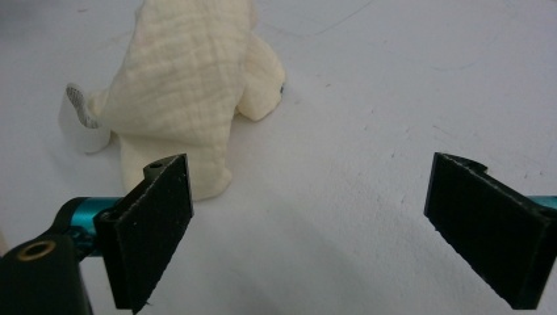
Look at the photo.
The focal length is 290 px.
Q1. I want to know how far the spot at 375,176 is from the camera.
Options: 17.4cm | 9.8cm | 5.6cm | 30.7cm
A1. 17.4cm

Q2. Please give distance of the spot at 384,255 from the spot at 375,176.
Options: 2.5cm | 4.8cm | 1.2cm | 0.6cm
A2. 4.8cm

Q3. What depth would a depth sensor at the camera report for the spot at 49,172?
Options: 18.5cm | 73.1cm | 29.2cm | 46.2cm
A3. 18.5cm

